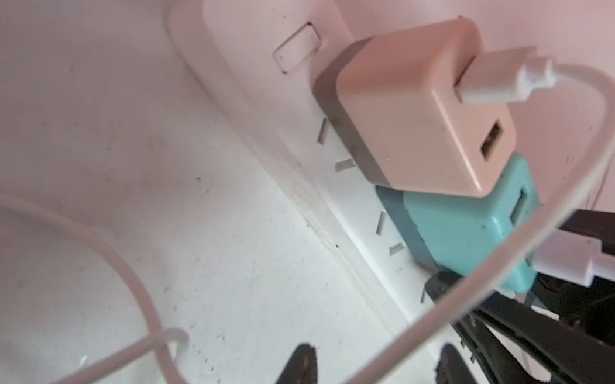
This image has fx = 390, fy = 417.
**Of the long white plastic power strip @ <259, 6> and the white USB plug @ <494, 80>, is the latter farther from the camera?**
No.

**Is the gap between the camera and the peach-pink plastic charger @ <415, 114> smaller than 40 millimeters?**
No.

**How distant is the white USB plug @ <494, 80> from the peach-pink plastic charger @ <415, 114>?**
20 millimeters.

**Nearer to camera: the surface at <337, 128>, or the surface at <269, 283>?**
The surface at <337, 128>.

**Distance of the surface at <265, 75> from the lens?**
108 millimeters.

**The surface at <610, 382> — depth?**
118 millimeters.

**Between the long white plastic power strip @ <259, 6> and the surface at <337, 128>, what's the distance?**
39 millimeters.

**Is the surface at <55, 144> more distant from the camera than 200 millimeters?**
No.

